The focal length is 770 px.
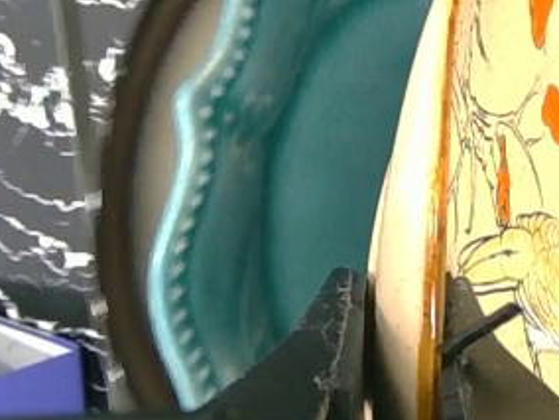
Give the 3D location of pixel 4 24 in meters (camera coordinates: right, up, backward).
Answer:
(-0.180, 0.124, -0.544)

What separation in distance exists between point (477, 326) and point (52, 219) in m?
0.486

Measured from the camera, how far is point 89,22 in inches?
19.15

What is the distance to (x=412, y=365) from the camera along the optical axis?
4.02 inches

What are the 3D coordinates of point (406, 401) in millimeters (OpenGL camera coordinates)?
(17, -25, -102)

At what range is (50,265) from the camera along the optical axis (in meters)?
0.569

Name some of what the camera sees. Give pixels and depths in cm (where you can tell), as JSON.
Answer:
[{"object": "dark red bowl", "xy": [128, 154], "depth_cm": 17.9}, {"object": "teal scalloped plate", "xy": [298, 154]}]

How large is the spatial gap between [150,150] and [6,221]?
44.8 centimetres

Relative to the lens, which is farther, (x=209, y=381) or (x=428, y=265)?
(x=209, y=381)

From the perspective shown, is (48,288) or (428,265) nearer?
(428,265)

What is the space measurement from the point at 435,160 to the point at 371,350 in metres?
0.029

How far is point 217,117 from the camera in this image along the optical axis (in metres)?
0.156

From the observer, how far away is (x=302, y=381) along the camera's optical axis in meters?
0.089

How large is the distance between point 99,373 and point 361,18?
428 millimetres

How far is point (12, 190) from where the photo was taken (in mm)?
579

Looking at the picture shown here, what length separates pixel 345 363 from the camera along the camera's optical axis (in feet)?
0.311

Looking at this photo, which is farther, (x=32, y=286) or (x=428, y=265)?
(x=32, y=286)

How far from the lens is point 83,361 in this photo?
1.850ft
